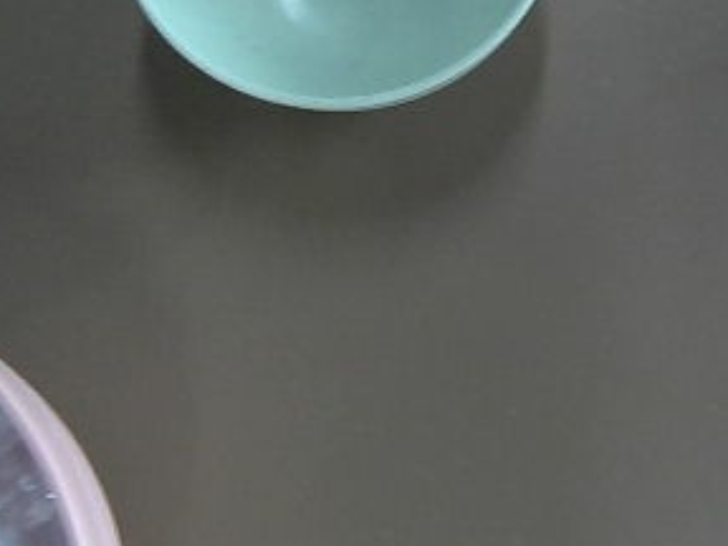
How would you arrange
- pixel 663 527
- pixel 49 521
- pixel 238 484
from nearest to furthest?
pixel 49 521, pixel 663 527, pixel 238 484

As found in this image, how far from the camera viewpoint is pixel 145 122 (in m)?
0.400

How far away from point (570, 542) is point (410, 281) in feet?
0.311

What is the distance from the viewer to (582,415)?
1.198 ft

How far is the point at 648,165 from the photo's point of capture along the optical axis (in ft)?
1.211

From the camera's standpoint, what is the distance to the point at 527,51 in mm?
380

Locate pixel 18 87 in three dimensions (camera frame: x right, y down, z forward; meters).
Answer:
(-0.116, -0.064, 0.409)

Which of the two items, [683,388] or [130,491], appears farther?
[130,491]

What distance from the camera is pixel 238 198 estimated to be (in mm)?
391

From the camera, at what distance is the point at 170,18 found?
1.134 ft

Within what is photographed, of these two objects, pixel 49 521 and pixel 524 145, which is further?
pixel 524 145

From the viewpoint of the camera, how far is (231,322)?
15.26 inches

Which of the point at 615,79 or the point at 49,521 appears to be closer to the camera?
the point at 49,521

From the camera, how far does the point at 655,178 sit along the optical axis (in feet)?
1.208

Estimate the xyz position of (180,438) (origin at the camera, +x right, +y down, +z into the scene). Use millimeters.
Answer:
(-57, 52, 387)

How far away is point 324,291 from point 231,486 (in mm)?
67

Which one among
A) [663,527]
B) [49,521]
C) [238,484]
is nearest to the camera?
[49,521]

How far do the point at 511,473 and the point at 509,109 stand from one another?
116mm

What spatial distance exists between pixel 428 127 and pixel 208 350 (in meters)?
0.101

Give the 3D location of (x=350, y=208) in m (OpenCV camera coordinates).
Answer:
(-0.004, -0.021, 0.385)

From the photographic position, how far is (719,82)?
36.8cm

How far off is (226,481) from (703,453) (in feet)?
0.491

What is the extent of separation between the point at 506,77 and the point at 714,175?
7.5 cm
